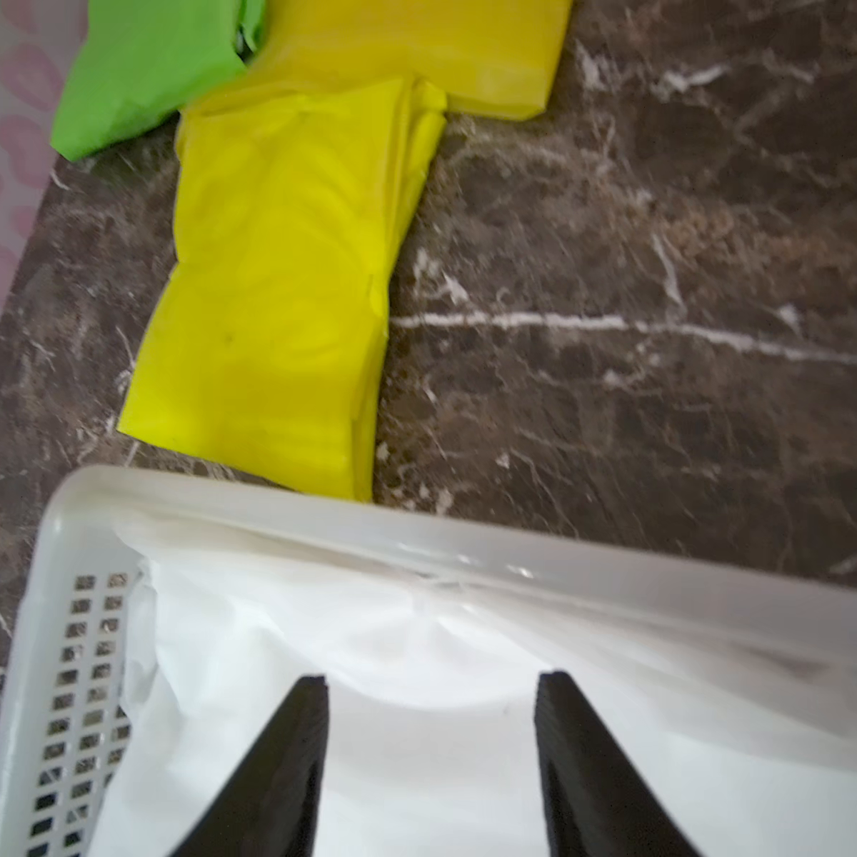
To line up with the lime-yellow coat @ (271, 297), the gripper must shift left.
In the gripper's frame, the lime-yellow coat @ (271, 297) sits relative to its pointing line, up or down, at 0.028 m up.
The approach-axis offset between the TCP and the lime-yellow coat @ (271, 297) is 0.216 m.
